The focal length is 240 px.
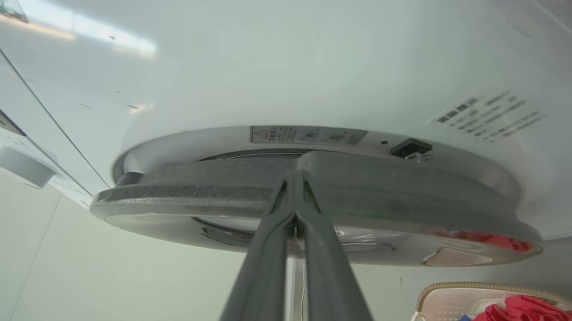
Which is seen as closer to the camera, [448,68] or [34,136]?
[448,68]

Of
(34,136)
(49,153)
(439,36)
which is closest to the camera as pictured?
(439,36)

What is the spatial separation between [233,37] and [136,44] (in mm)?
41

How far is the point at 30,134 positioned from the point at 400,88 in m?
0.257

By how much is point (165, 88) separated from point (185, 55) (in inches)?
1.04

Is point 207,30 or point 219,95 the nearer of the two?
point 207,30

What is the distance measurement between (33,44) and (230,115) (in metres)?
0.089

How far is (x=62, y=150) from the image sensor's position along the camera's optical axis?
0.642 feet

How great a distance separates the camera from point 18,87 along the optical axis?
129 mm

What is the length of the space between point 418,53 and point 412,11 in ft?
0.059

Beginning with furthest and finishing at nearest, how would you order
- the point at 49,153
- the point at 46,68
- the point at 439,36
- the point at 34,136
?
the point at 49,153
the point at 34,136
the point at 46,68
the point at 439,36

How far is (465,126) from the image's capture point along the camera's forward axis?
12.8cm

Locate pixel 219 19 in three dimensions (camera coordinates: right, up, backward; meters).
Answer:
(-0.024, 0.049, -0.086)

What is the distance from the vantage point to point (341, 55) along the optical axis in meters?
0.096

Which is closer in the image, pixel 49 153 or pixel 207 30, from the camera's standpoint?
pixel 207 30

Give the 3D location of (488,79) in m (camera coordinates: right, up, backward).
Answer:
(0.087, 0.035, -0.101)

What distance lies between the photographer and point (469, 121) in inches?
4.91

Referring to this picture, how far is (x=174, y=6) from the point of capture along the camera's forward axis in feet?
0.271

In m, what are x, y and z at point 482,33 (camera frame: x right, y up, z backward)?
(0.071, 0.046, -0.084)

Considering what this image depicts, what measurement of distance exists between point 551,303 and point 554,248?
12.5 centimetres

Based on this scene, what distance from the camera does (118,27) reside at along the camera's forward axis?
0.299 feet

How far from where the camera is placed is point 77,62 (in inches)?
4.25

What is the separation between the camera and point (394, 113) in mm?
123
